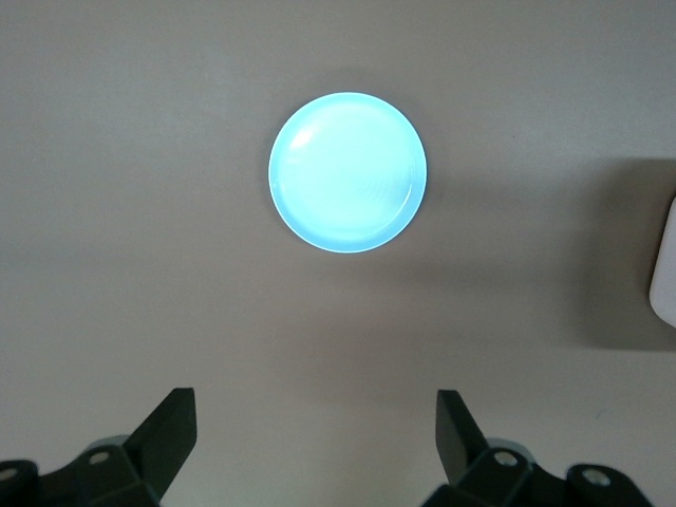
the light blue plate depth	19.3 inches
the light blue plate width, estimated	7.3 inches
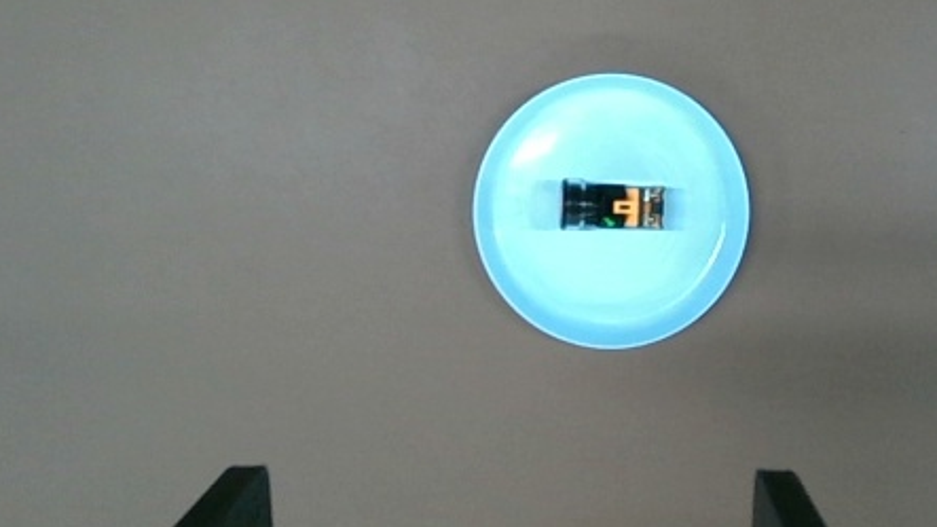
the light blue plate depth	22.4 inches
